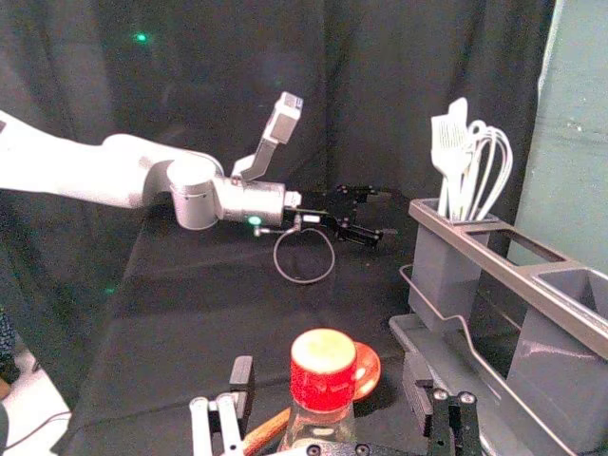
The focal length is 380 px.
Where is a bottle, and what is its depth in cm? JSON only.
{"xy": [324, 353], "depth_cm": 15.9}
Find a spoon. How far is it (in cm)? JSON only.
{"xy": [368, 361], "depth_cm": 36.3}
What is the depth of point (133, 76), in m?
0.757
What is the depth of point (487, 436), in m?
0.302
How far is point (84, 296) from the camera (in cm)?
91.5
